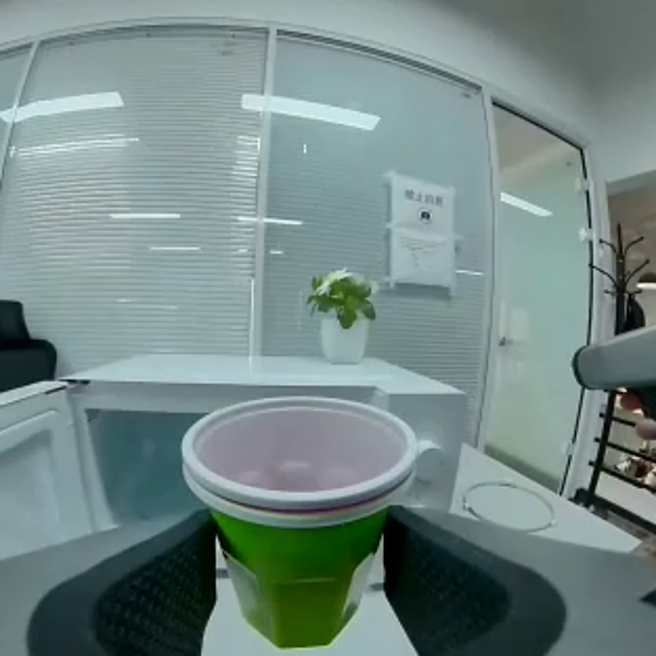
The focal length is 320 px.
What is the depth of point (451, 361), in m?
1.446
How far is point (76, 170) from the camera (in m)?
1.011
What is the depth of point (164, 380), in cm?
32.5
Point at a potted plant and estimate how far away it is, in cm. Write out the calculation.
Location: (342, 296)
Edges: (321, 318), (373, 313)
Apparent size = sqrt((373 - 321)^2 + (318 - 313)^2) = 52 px
Actual size ≈ 8.0 cm
Distance = focal length * actual size / apparent size = 320 * 8.0 / 52 = 49.2 cm
